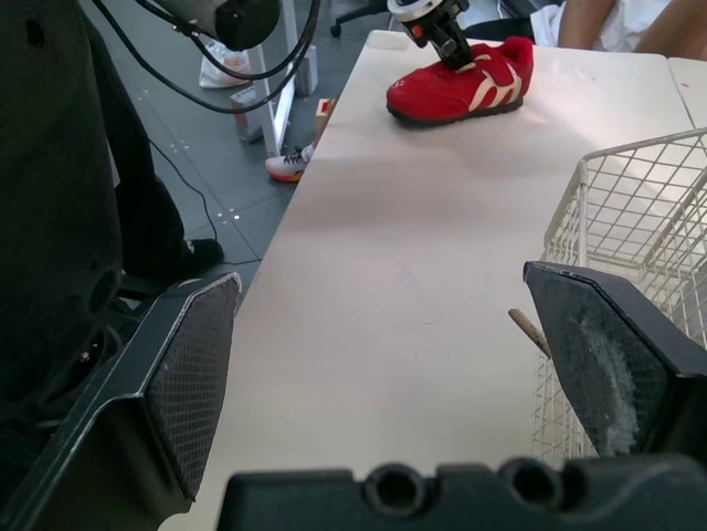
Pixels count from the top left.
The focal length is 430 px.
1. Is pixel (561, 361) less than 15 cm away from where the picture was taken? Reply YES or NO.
YES.
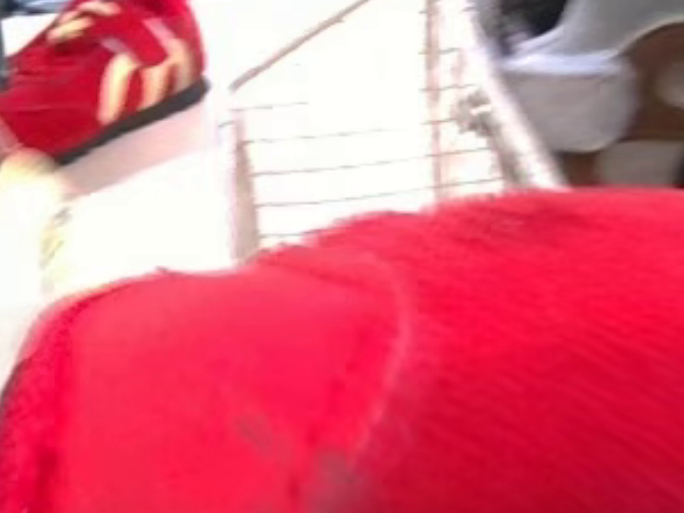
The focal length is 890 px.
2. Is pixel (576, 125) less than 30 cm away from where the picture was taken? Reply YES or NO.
YES.
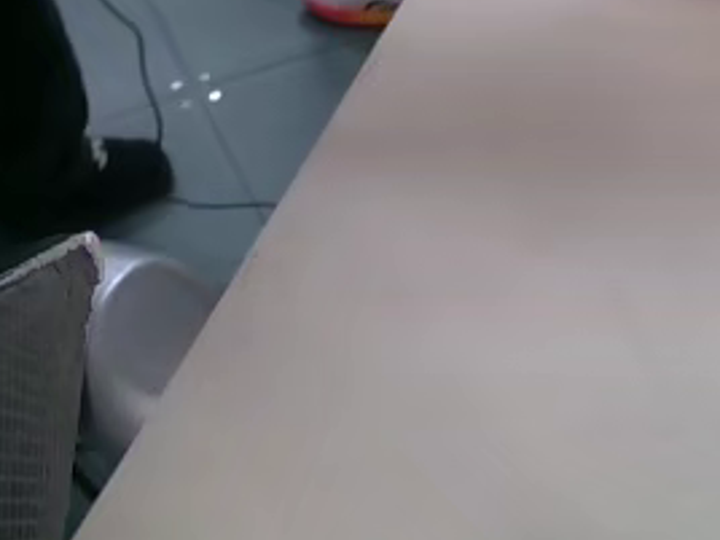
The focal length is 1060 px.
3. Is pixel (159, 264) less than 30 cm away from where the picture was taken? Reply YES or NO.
NO.
